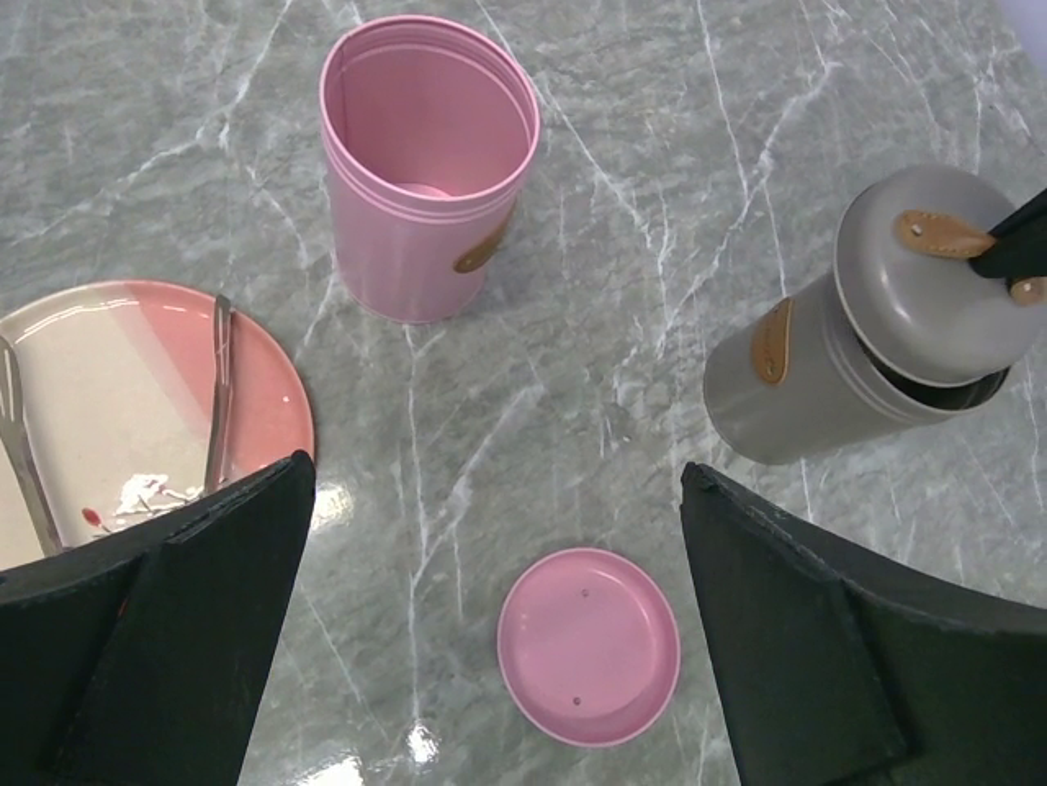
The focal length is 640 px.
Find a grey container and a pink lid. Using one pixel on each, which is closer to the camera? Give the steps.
Grey container: at (903, 339), depth ≈ 29.3 cm
Pink lid: at (586, 626), depth ≈ 40.2 cm
Comparison: 29.3 < 40.2
Answer: grey container
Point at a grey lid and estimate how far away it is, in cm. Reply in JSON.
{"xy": [946, 326], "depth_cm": 28.8}
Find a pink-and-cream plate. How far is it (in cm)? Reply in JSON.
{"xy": [115, 352], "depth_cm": 38.2}
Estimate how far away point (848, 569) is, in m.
0.085
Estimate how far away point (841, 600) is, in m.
0.075
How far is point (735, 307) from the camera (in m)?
0.498
